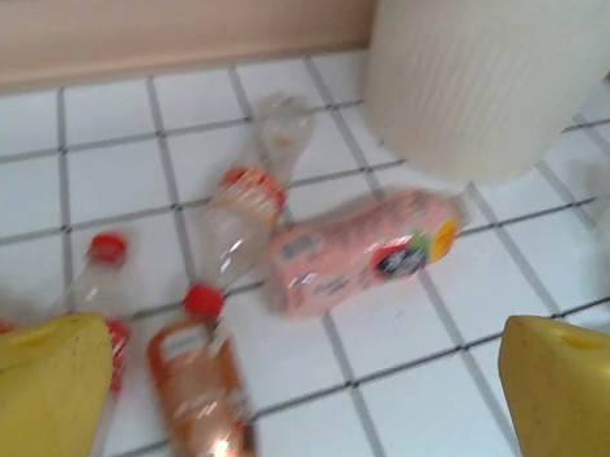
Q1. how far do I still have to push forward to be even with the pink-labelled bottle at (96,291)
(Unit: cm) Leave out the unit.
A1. 25.4

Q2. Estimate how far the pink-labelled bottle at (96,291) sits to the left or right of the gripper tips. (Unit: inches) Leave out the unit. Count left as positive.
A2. 6.6

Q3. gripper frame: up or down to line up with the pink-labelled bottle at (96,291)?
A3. down

